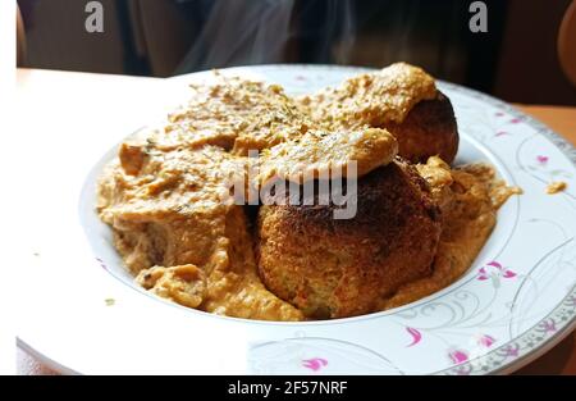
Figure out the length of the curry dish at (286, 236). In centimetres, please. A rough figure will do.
17

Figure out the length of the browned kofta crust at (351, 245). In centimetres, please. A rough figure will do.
7

